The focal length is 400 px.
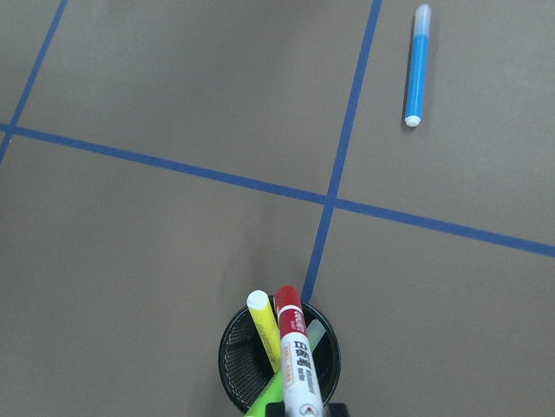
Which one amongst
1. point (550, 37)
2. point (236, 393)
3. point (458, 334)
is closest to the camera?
point (236, 393)

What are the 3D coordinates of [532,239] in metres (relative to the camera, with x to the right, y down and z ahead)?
(0.237, 0.027, 0.373)

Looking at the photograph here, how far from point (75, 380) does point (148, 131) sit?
0.902 ft

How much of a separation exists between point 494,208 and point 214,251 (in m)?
0.28

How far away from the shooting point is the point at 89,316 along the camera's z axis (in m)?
0.42

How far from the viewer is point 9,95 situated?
50.5cm

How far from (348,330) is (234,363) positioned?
4.67 inches

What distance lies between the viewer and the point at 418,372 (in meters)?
0.36

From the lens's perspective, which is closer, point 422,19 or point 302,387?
point 302,387

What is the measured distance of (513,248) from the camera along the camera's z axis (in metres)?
0.37

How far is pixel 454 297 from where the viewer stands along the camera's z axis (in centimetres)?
37.2

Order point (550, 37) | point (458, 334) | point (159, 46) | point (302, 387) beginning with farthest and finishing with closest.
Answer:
point (159, 46) → point (550, 37) → point (458, 334) → point (302, 387)

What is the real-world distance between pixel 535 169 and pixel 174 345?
0.39 metres

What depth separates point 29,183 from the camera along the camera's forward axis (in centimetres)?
47.1

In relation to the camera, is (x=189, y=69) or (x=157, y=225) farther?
(x=189, y=69)

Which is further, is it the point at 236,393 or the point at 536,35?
the point at 536,35

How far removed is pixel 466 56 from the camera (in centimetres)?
42.3

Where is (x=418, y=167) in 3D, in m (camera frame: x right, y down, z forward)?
(0.142, -0.043, 0.405)

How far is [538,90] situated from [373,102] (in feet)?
0.54

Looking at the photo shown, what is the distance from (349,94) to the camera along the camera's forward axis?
434mm

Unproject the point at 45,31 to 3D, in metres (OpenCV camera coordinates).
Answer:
(-0.301, -0.231, 0.520)

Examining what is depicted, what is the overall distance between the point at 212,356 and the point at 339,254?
6.29 inches

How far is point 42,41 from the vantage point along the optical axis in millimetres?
517
